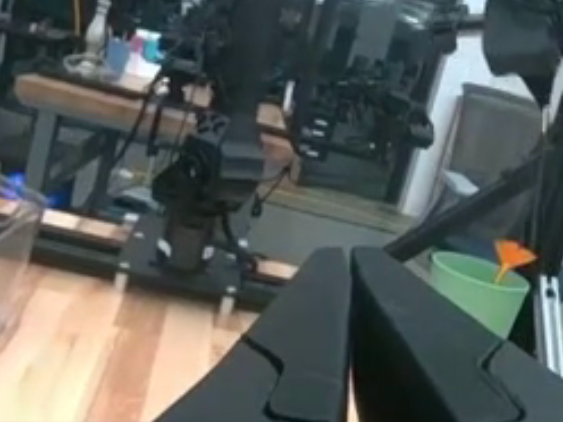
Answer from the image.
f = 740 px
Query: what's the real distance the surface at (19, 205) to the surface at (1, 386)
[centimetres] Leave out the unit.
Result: 15
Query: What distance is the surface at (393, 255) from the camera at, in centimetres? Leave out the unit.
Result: 77
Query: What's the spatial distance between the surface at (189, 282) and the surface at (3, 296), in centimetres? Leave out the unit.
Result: 21
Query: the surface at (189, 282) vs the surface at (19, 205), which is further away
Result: surface at (189, 282)
